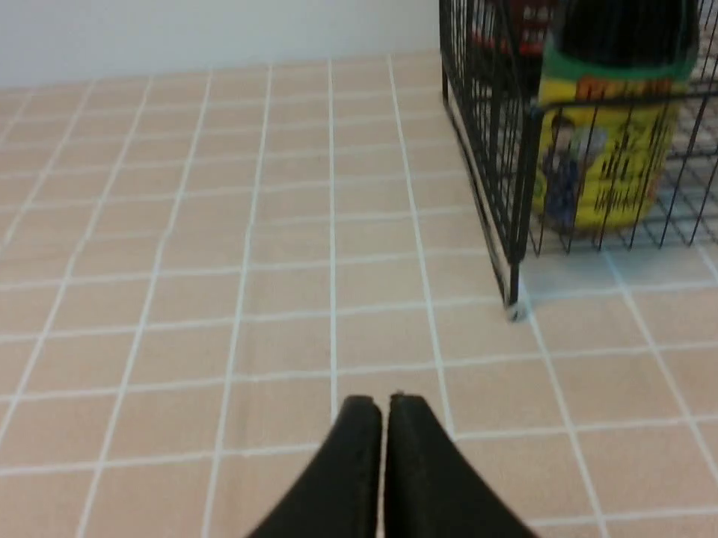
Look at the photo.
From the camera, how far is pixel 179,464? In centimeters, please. About 27.2 centimeters.
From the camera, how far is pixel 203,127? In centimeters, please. About 48.3 centimeters.
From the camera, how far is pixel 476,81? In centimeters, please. About 37.0 centimeters.
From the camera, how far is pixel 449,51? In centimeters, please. About 45.4 centimeters.
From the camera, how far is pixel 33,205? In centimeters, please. About 41.9 centimeters.
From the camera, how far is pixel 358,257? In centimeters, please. About 36.4 centimeters.
